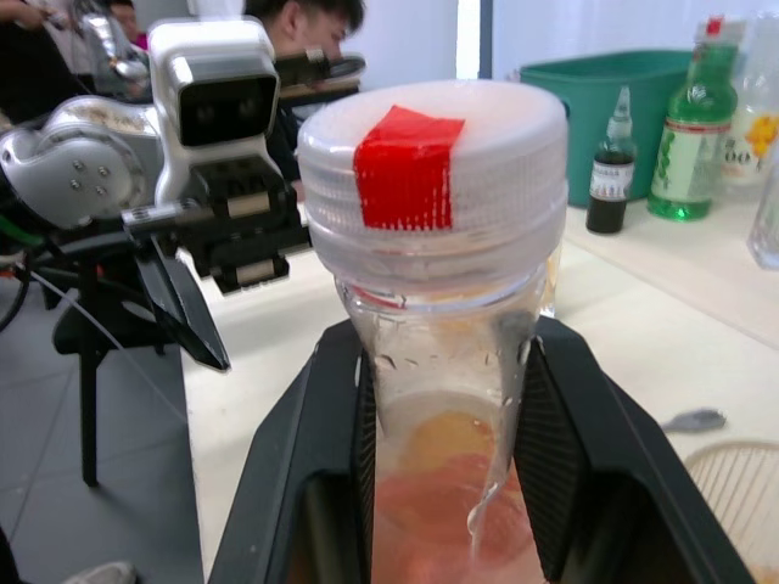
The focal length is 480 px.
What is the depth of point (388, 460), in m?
0.087
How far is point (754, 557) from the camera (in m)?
0.163
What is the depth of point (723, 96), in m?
0.465
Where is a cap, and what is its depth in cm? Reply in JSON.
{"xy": [432, 169], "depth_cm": 5.6}
